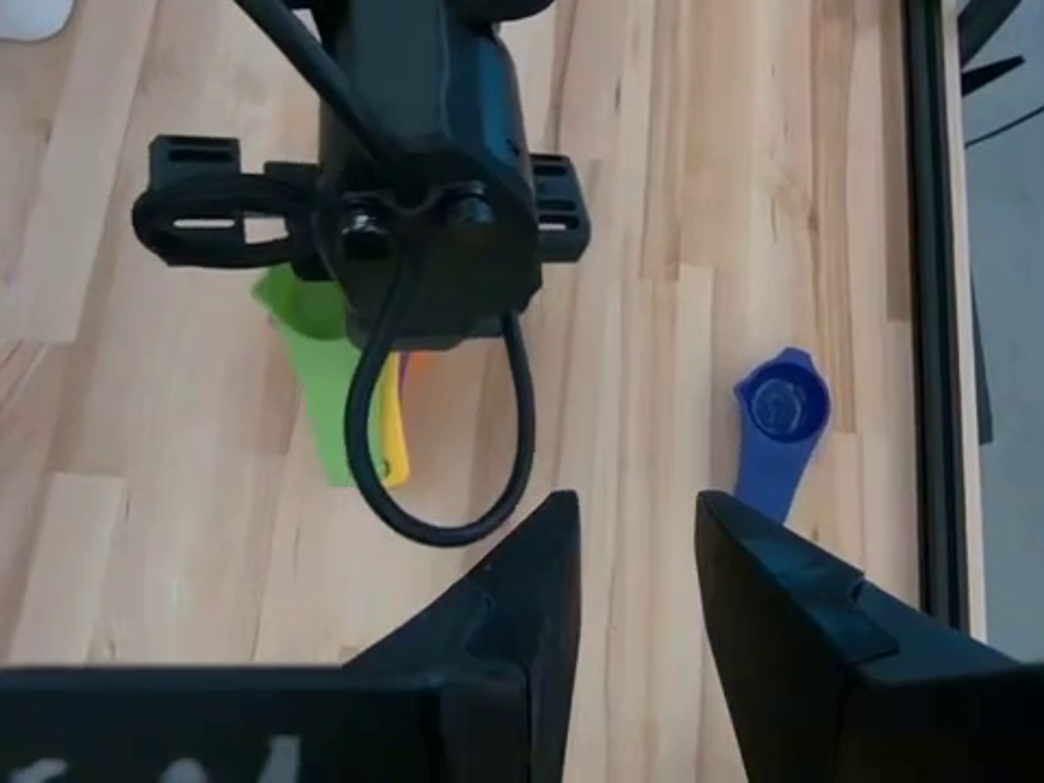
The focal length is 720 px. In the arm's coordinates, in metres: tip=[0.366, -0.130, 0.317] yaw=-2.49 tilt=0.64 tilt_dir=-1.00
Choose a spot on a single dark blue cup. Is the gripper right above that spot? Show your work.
Single dark blue cup: at (777, 414)
Going straight down, the gripper lands at: (564, 577)
Gap right in the image ≈ 0.130 m
Gap up in the image ≈ 0.098 m
Image right, in the arm's axes = (cos(yaw), sin(yaw)) = (cos(-2.49), sin(-2.49)) = (-0.795, -0.606)
Image up, in the arm's axes = (-sin(yaw), cos(yaw)) = (0.606, -0.795)
Move = gap right × image right + gap up × image up = 0.130 × (-0.795, -0.606) + 0.098 × (0.606, -0.795) = (-0.044, -0.157) m
Target = tip + move = (0.366, -0.130) + (-0.044, -0.157) = (0.322, -0.287) m
Distance to move = √((-0.044)² + (-0.157)²) = 0.163 m
Lined up (within 0.02 m)? 0.163 ≥ 0.02, so no
